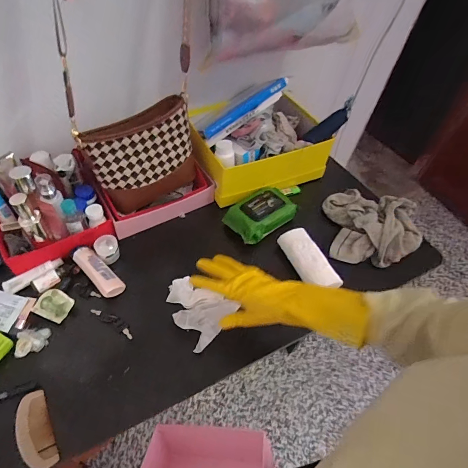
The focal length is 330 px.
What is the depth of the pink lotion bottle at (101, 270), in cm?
67.8
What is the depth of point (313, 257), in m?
0.669
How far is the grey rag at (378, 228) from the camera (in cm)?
75.0
